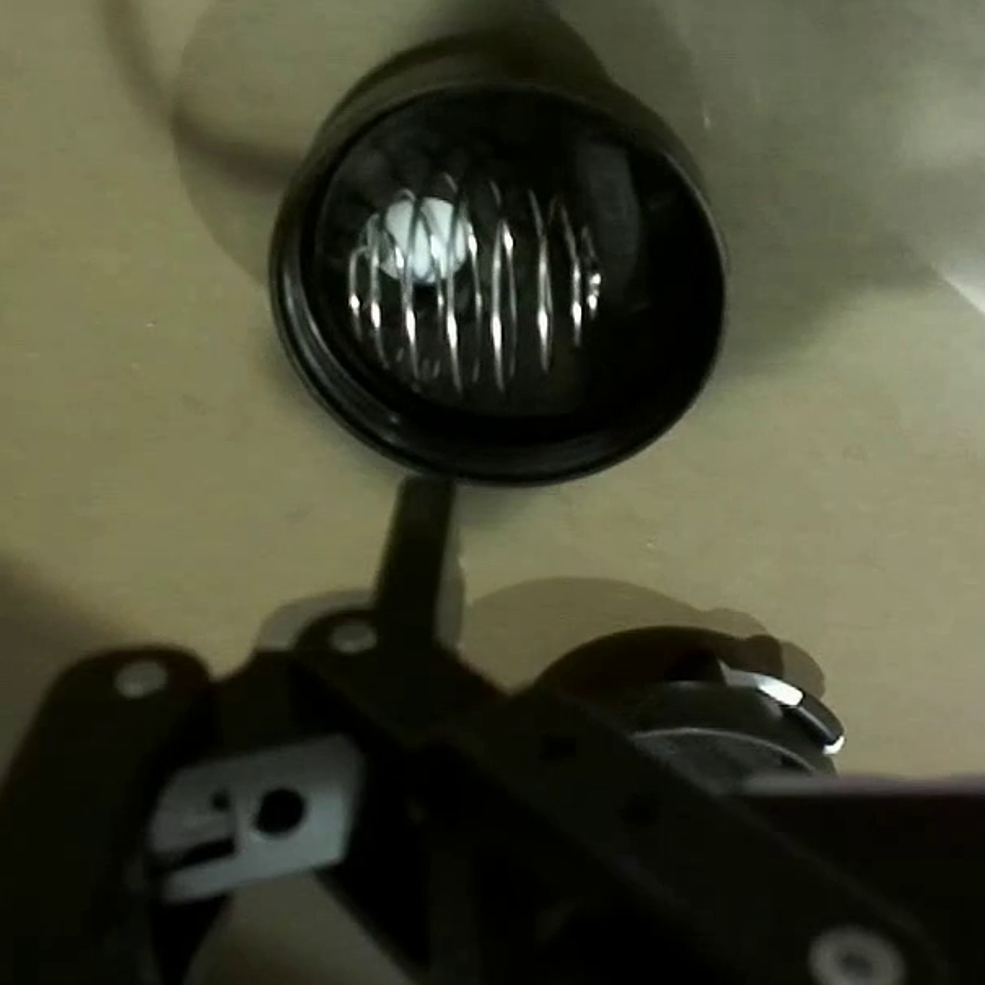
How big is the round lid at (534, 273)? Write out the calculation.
Actual size ≈ 9.4 cm
Endpoints: (274, 228), (725, 307)
Apparent size = sqrt((725 - 274)^2 + (307 - 228)^2) = 458 px
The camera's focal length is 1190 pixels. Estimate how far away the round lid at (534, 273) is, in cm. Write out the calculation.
Distance = focal length * actual size / apparent size = 1190 * 9.4 / 458 = 24.4 cm
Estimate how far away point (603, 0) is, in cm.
26.1
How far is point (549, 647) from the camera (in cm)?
36.9
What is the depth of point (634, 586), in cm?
35.4
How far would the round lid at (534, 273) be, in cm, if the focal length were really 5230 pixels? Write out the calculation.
Distance = focal length * actual size / apparent size = 5230 * 9.4 / 458 = 107.3 cm
